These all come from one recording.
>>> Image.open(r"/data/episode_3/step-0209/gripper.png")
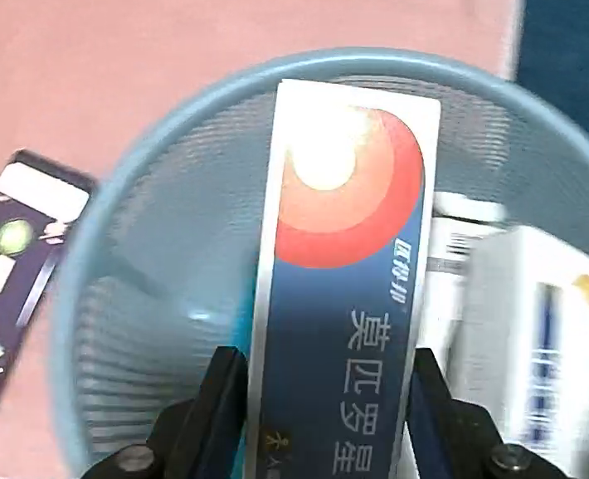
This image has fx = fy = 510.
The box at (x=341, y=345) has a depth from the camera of 0.104 meters.
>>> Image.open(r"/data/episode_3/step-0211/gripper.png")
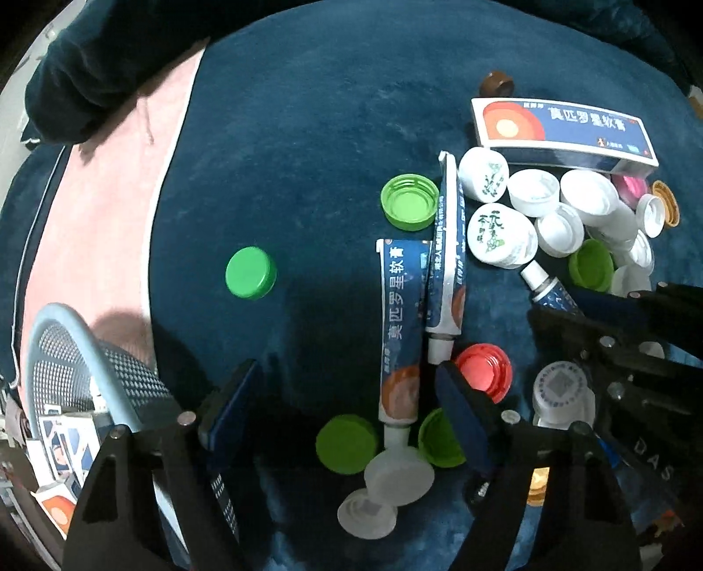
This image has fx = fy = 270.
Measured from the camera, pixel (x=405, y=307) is 0.117 meters away.
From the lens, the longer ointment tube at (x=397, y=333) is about 0.114 meters away.
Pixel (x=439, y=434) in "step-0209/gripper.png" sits 0.082 meters from the camera.
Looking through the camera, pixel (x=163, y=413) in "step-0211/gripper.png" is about 0.100 meters away.
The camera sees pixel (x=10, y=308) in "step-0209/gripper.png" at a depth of 0.257 meters.
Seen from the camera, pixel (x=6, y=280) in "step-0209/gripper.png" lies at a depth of 0.263 meters.
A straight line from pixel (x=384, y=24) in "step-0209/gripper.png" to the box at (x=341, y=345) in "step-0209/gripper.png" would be 0.286 meters long.
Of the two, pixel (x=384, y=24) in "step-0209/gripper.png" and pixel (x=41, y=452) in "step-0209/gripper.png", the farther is pixel (x=384, y=24) in "step-0209/gripper.png".
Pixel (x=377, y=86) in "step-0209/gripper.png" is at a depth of 0.224 meters.
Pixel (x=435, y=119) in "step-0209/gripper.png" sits 0.104 meters from the camera.
